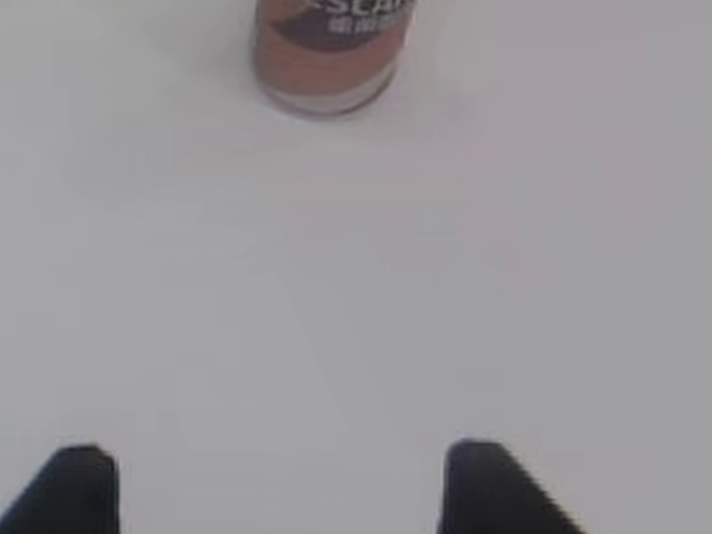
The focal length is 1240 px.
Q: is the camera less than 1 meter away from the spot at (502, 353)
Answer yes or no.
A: yes
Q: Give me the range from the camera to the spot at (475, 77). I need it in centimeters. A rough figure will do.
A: It's about 50 centimeters away.
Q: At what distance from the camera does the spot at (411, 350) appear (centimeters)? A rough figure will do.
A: I'd say 42 centimeters.
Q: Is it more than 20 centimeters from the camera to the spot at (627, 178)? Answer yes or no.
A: yes
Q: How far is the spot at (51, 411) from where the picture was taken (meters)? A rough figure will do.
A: Roughly 0.38 meters.
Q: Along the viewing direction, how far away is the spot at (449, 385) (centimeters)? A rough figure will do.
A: It's 42 centimeters away.
